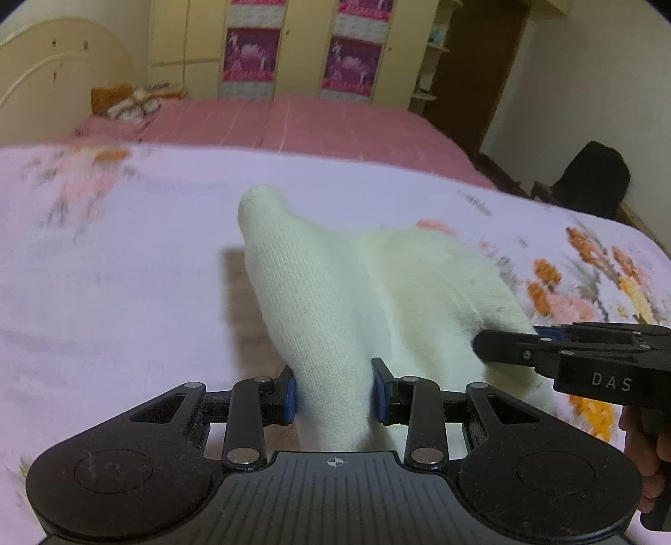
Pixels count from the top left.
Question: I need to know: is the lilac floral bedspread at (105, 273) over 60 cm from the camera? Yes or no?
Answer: no

